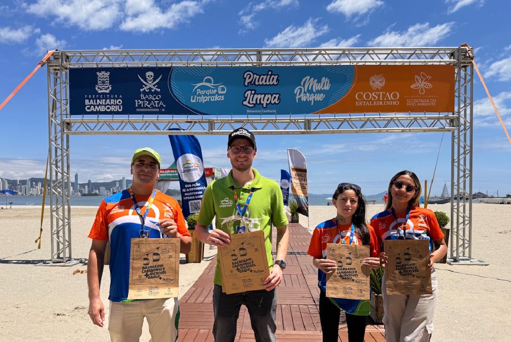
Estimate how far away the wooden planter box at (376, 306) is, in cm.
399.4
